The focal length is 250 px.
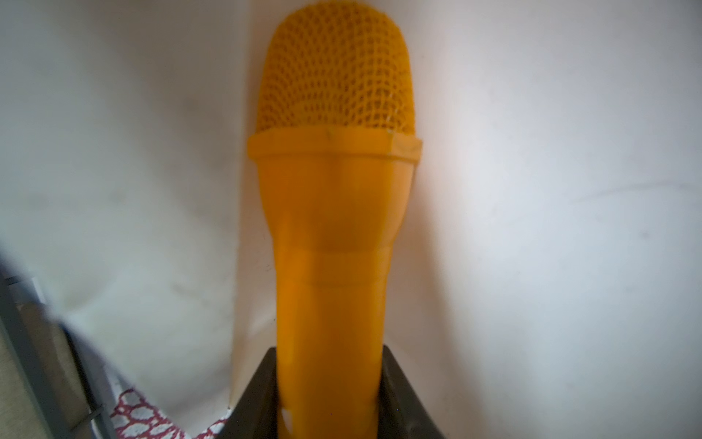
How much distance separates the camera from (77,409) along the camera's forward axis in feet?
0.78

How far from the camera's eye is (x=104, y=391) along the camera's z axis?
0.26 meters

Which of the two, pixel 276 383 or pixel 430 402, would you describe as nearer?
pixel 276 383

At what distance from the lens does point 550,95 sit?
0.06m

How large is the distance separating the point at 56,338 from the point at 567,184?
0.39 metres

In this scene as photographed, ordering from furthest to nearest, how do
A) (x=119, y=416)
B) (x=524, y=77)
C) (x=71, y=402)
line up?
(x=119, y=416) > (x=71, y=402) > (x=524, y=77)

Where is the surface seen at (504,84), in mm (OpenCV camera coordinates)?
(43, -32, 62)

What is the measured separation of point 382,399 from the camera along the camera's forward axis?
0.08 meters

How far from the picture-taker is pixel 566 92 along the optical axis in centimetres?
6.1

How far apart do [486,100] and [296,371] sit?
0.281 feet

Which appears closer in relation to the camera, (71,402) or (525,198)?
(525,198)

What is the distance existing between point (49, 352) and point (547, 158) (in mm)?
384

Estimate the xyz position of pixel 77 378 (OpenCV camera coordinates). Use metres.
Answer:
(-0.254, 0.150, 0.243)

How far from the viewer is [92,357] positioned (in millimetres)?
259

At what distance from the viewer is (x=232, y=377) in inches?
4.68

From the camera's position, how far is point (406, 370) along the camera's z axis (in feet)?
0.42
